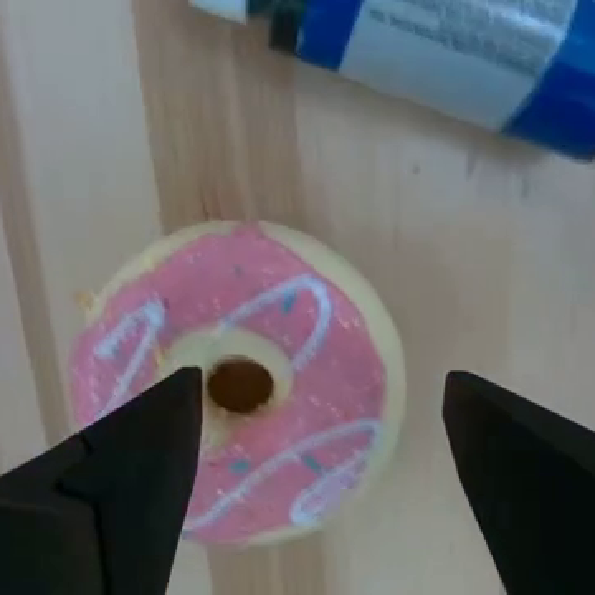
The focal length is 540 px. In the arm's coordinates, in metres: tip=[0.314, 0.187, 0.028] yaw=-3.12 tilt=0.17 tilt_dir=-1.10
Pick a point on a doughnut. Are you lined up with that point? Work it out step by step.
Doughnut: pixel (238, 303)
Where the gripper would land: (325, 371)
Error right in the image ≈ -0.020 m
Error up in the image ≈ 0.015 m
Image right, in the arm's axes = (cos(yaw), sin(yaw)) = (cos(-3.12), sin(-3.12)) = (-1.000, -0.022)
Image up, in the arm's axes = (-sin(yaw), cos(yaw)) = (0.022, -1.000)
Move = error right * image right + error up * image up = -0.020 * (-1.000, -0.022) + 0.015 * (0.022, -1.000) = (0.020, -0.015) m
New position = tip + move = (0.314, 0.187) + (0.020, -0.015) = (0.334, 0.172) m
Distance to move = sqrt(0.020^2 + (-0.015)^2) = 0.025 m
Lined up (within 0.02 m)? 0.025 >= 0.02, so no
